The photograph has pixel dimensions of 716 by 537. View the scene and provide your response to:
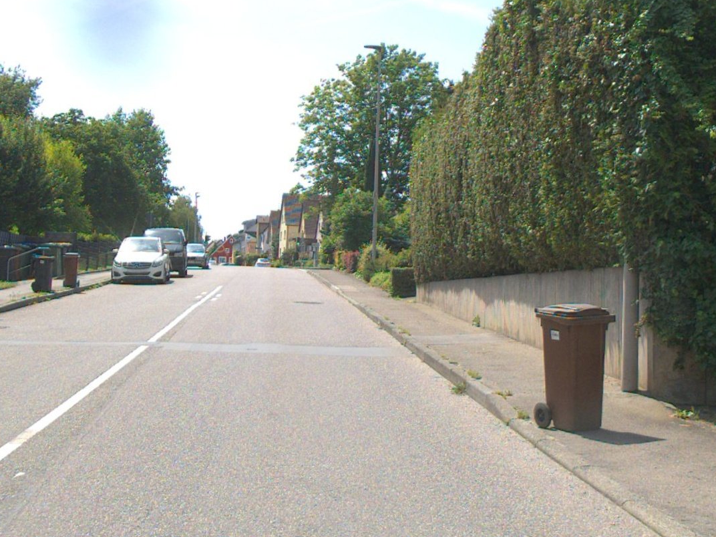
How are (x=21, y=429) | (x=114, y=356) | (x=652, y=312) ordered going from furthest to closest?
(x=114, y=356), (x=652, y=312), (x=21, y=429)

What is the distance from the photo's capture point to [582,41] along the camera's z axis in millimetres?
10910

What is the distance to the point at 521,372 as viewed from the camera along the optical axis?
11.9 m

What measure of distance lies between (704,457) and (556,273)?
20.6 feet

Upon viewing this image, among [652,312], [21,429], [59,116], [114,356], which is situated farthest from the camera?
[59,116]

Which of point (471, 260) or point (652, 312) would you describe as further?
point (471, 260)

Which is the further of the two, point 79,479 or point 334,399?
point 334,399

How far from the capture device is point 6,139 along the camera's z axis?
1461 inches

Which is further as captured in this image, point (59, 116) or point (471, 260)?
point (59, 116)

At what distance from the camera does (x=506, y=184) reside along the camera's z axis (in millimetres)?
14941

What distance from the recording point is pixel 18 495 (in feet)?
21.1

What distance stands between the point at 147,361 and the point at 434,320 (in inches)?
291

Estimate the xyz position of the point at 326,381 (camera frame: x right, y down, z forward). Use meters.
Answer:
(-0.34, 1.18, 11.85)

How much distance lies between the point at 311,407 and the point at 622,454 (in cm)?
318

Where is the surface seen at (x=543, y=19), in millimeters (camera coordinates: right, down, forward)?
(2087, -2678, 12163)

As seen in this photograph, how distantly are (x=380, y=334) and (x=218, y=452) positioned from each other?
10.3 metres

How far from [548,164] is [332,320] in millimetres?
9214

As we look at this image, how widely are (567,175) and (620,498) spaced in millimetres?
5808

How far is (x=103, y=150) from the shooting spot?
72.5 metres

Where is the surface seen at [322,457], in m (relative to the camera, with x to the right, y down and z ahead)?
(-0.25, 1.28, 7.74)

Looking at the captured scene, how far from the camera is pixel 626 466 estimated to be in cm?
734

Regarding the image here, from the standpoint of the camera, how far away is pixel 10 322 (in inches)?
739

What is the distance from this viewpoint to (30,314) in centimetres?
2128
